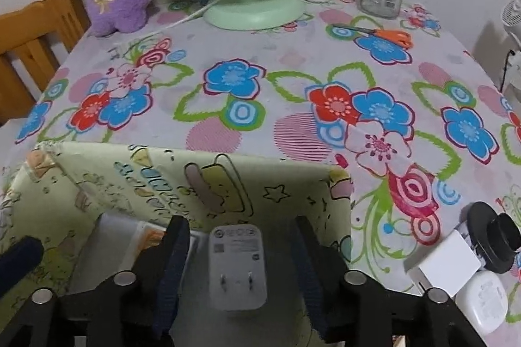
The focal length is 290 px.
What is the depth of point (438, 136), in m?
0.244
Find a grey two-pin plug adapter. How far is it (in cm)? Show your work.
Position in the image: (239, 268)
Opposite edges: (208, 270), (265, 266)
Size in the image = √((265 - 208)² + (270 - 266)²) = 57 px
True size ≈ 2.9 cm
Depth = focal length × true size / size in the image = 290 × 2.9 / 57 = 14.8 cm
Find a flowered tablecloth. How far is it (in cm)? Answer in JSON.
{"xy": [241, 76], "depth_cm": 33.1}
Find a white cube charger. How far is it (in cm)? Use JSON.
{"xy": [444, 265], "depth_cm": 14.8}
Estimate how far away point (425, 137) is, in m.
0.246
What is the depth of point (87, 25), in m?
0.522
